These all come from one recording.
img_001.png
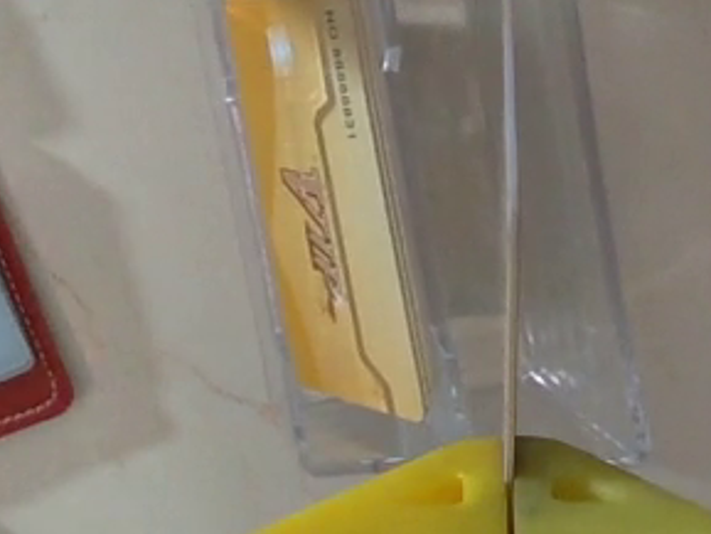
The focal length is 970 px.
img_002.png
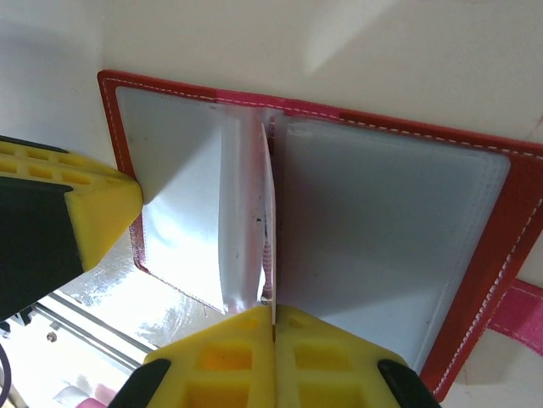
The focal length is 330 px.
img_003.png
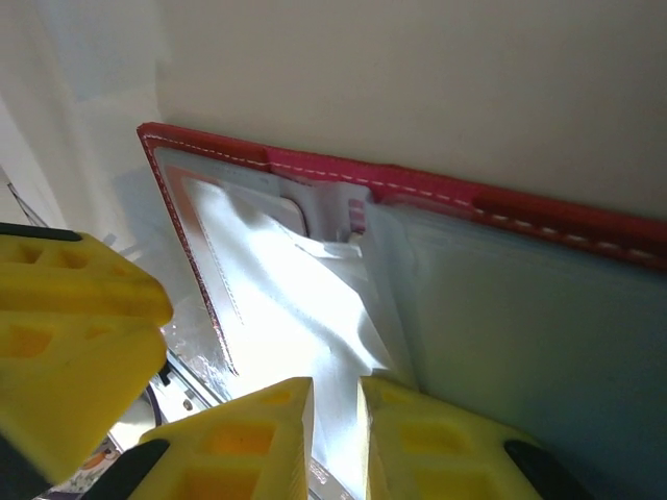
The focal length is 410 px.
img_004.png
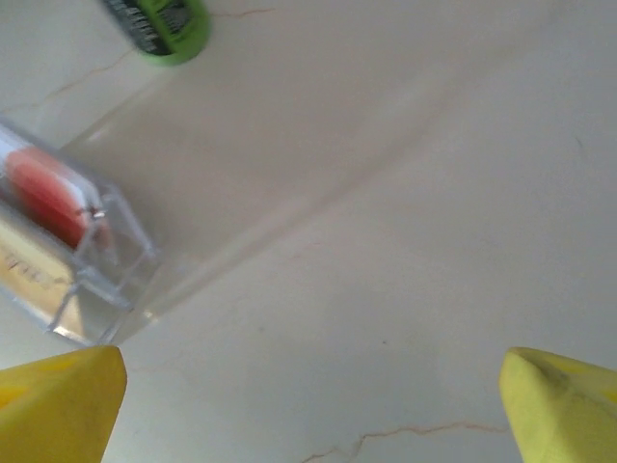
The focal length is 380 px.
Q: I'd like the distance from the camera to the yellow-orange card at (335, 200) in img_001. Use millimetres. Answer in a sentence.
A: Along the camera's viewing axis, the yellow-orange card at (335, 200) in img_001 is 194 mm out.
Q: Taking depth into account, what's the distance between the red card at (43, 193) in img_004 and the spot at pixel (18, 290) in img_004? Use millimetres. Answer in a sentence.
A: A string stretched from the red card at (43, 193) in img_004 to the spot at pixel (18, 290) in img_004 would measure 68 mm.
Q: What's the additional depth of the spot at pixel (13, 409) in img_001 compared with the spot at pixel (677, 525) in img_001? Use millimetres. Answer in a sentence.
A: Behind the spot at pixel (677, 525) in img_001, at a greater camera distance, sits the spot at pixel (13, 409) in img_001, by 176 mm.
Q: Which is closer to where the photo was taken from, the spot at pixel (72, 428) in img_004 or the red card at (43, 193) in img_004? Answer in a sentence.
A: Depth-wise, of the spot at pixel (72, 428) in img_004 and the red card at (43, 193) in img_004, the nearer is the spot at pixel (72, 428) in img_004.
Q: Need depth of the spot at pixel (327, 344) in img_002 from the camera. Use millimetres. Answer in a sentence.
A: The image puts the spot at pixel (327, 344) in img_002 at a depth of 71 mm.
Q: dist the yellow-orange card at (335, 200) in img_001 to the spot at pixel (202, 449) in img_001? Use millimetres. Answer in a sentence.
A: distance from the yellow-orange card at (335, 200) in img_001 to the spot at pixel (202, 449) in img_001 is roughly 86 mm
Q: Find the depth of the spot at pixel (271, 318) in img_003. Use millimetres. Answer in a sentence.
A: From where the picture was taken, the spot at pixel (271, 318) in img_003 is about 117 mm away.
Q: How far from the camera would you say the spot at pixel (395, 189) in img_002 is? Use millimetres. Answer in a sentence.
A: The spot at pixel (395, 189) in img_002 is at a depth of 100 mm.
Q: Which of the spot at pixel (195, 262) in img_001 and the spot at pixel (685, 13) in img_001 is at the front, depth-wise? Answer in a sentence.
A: Weighing the spot at pixel (195, 262) in img_001 against the spot at pixel (685, 13) in img_001 for camera distance, the nearer is the spot at pixel (685, 13) in img_001.
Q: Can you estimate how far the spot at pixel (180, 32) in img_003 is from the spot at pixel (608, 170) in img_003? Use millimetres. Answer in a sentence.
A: Measured point to point, the spot at pixel (608, 170) in img_003 and the spot at pixel (180, 32) in img_003 are 84 mm apart.
